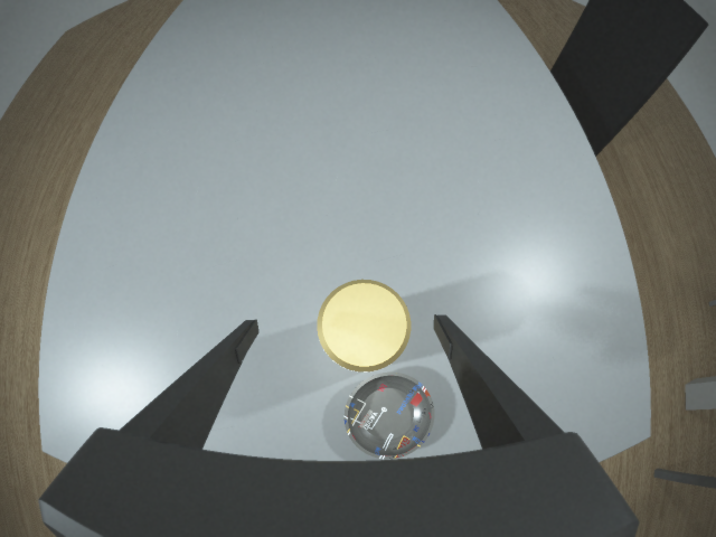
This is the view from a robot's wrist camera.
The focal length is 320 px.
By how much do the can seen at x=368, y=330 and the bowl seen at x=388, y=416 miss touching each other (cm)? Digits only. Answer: 0.7
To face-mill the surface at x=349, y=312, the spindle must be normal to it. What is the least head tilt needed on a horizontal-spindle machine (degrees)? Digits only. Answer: 90
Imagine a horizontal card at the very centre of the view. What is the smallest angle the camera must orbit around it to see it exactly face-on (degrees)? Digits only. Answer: 18
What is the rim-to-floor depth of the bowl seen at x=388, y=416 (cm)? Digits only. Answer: 1.9
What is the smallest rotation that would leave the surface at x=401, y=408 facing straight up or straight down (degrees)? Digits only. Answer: 0
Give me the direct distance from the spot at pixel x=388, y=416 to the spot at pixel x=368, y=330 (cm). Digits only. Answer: 14.4
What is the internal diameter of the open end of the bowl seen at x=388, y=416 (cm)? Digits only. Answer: 8.3
